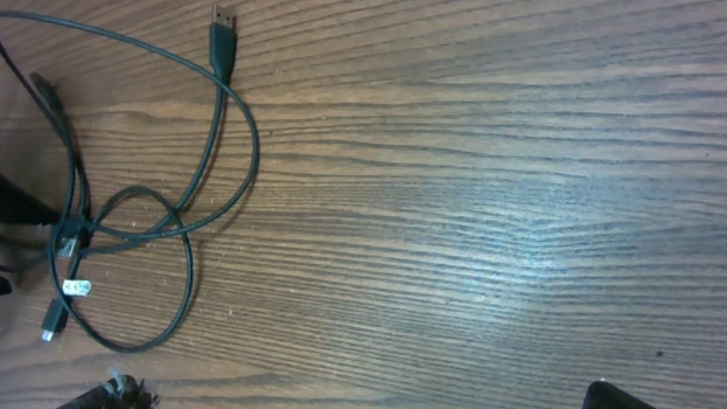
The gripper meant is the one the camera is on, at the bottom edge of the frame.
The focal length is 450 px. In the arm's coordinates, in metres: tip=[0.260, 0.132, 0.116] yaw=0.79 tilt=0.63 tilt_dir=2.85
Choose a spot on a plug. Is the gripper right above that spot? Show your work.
Plug: at (224, 38)
Spot straight below the gripper: (456, 341)
Error right in the picture ≈ -0.139 m
Error up in the picture ≈ 0.179 m
Picture right, in the arm's axes = (cos(yaw), sin(yaw)) = (cos(0.79), sin(0.79)) = (0.704, 0.710)
Picture up, in the arm's axes = (-sin(yaw), cos(yaw)) = (-0.710, 0.704)
Move = error right × picture right + error up × picture up = -0.139 × (0.704, 0.710) + 0.179 × (-0.710, 0.704) = (-0.225, 0.027) m
Goal = tip + move = (0.260, 0.132) + (-0.225, 0.027) = (0.035, 0.159) m
Length of the move = √((-0.225)² + 0.027²) = 0.227 m
Lined up (within 0.02 m)? 0.227 ≥ 0.02, so no
